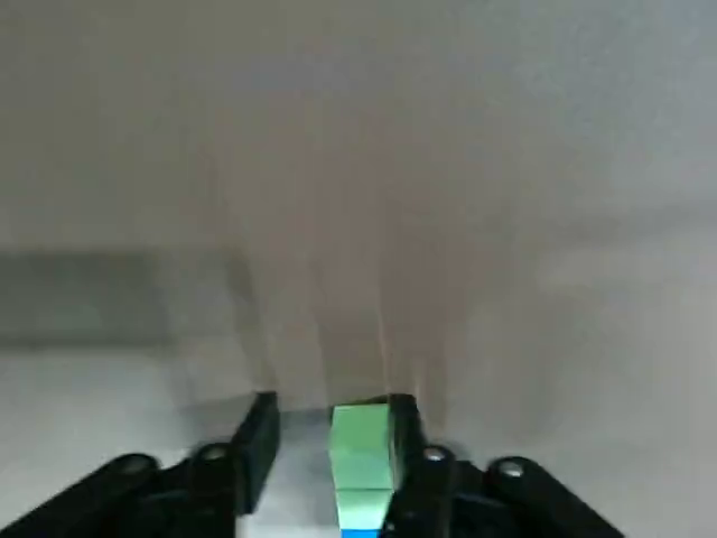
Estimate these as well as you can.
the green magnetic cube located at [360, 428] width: 1.8 cm.
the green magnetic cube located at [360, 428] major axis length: 2.6 cm.
